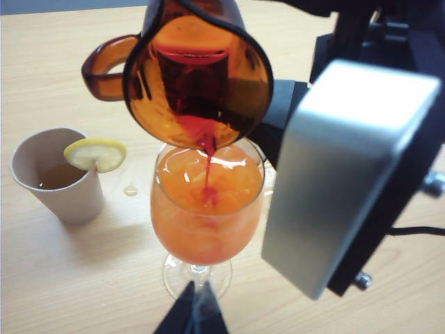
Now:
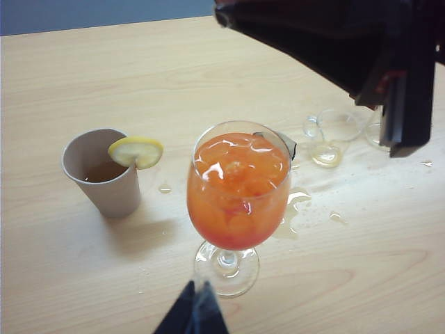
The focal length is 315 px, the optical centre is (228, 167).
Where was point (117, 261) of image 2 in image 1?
[79, 272]
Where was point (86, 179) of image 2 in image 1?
[40, 185]
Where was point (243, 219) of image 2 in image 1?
[213, 238]
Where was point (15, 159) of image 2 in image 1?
out of view
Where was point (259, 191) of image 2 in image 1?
[229, 208]
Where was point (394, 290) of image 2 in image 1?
[366, 291]
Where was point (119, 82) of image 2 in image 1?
[79, 73]
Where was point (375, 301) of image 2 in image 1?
[348, 303]
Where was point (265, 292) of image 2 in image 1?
[238, 299]
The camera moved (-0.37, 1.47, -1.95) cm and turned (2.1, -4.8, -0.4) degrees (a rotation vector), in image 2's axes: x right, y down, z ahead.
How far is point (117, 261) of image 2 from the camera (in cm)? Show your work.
Same point in image 1: (79, 272)
Lens distortion: small
Corrected for the turn = (79, 272) rotated by (-2.1, 4.8, 0.4) degrees = (108, 280)
Disparity in y = 280 - 261 = 19 px
Pixels from centre = 280 - 167 = 113 px
Depth = (focal length * move down - pixels from centre * move ahead) / disparity = (315 * 1.47 - 113 * (-1.95)) / 19 = (463.05 - (-220.35)) / 19 = 683.4 / 19 = 36.0 cm
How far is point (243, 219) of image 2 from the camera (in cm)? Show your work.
Same point in image 1: (213, 238)
Lens distortion: small
Corrected for the turn = (213, 238) rotated by (-2.1, 4.8, 0.4) degrees = (239, 250)
Disparity in y = 250 - 219 = 31 px
Pixels from centre = 250 - 167 = 83 px
Depth = (focal length * move down - pixels from centre * move ahead) / disparity = (315 * 1.47 - 83 * (-1.95)) / 31 = (463.05 - (-161.85)) / 31 = 624.9 / 31 = 20.2 cm
